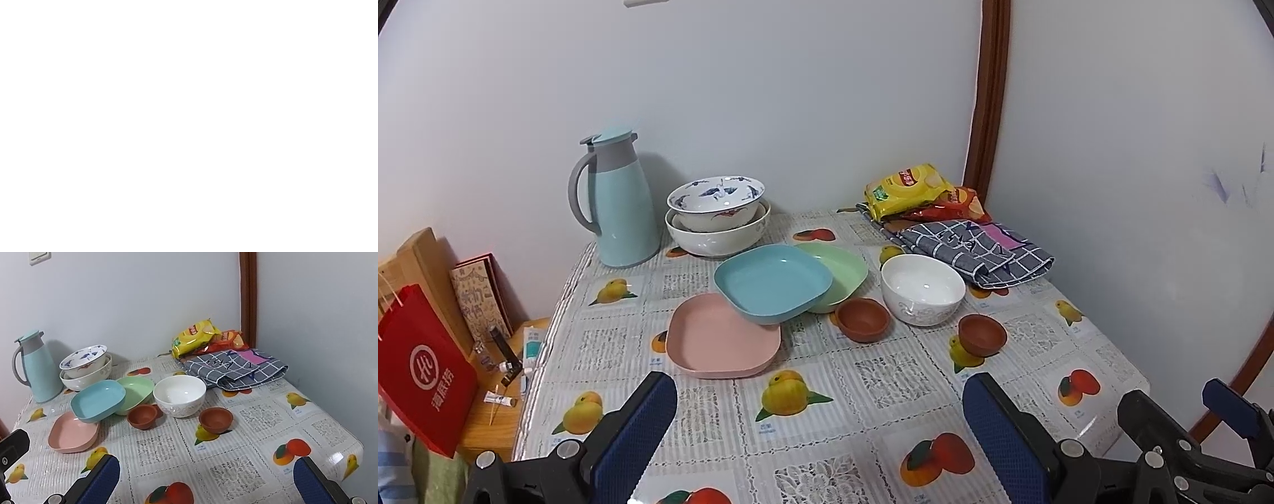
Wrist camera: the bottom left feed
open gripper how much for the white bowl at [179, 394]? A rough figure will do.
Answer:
Maybe 12 cm.
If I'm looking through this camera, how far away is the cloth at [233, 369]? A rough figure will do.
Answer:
Roughly 59 cm from the viewpoint.
